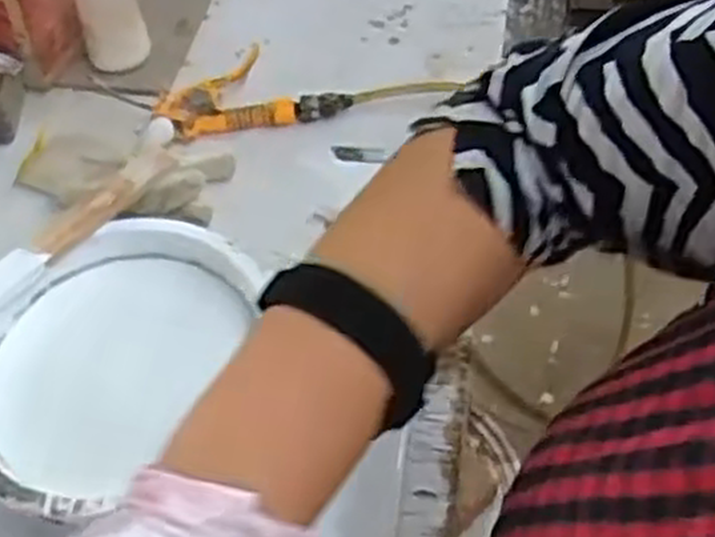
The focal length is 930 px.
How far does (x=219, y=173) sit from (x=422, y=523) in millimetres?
352

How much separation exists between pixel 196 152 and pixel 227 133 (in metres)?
0.04

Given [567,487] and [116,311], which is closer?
[567,487]

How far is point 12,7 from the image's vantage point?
32.61 inches

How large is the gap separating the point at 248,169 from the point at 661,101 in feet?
1.85

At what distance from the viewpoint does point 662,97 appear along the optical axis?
1.004ft

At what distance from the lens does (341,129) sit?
860mm

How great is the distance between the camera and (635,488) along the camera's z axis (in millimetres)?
278

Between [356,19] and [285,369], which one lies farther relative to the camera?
[356,19]

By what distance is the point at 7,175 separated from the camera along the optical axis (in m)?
0.86

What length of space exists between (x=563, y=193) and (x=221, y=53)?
648mm

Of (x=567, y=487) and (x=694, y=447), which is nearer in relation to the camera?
(x=694, y=447)

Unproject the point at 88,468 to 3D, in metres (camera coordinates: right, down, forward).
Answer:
(-0.182, 0.134, 0.645)

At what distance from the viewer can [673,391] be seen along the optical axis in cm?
28.7

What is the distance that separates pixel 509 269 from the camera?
0.38 metres

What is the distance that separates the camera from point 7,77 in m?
0.86

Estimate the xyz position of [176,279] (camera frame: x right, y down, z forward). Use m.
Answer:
(-0.136, 0.007, 0.701)

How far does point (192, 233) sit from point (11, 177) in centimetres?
26.4

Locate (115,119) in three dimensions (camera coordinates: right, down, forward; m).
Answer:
(-0.232, -0.143, 0.876)

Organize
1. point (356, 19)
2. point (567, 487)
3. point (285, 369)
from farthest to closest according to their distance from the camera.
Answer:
point (356, 19) > point (285, 369) > point (567, 487)

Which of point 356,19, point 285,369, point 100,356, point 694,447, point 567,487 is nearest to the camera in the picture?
point 694,447

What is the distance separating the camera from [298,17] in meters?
0.98

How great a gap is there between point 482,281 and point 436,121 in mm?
70
